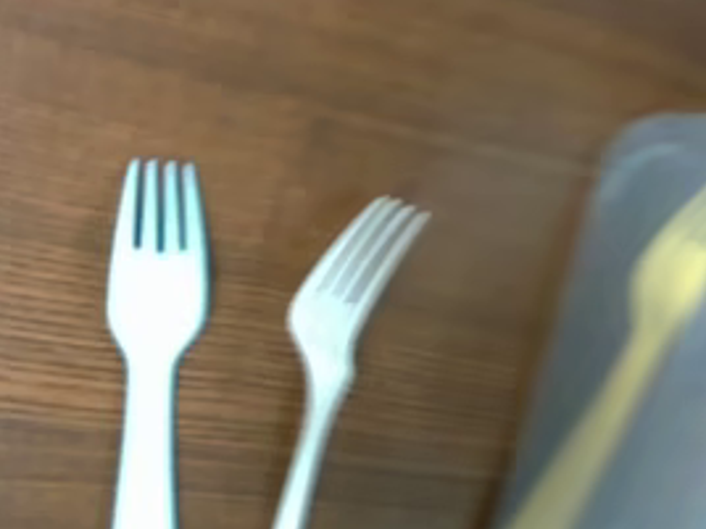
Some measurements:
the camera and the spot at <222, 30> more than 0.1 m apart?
yes
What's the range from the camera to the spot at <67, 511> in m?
around 0.24 m
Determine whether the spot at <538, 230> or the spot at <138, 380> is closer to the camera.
the spot at <138, 380>
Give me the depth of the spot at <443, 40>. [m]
around 0.25 m
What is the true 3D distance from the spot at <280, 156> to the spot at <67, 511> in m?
around 0.12 m
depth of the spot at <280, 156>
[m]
around 0.24 m
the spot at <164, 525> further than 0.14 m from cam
yes
